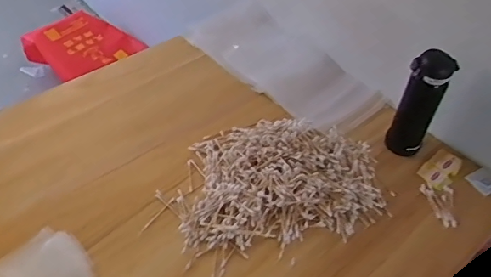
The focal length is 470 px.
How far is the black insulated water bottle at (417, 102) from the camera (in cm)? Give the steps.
Endpoints: (442, 50), (392, 152)
True span ~ 21.4 cm
Span in the image = sqrt((442 - 392)**2 + (152 - 50)**2) = 114 px
Distance = focal length * true span / span in the image = 470 * 21.4 / 114 = 88.2 cm
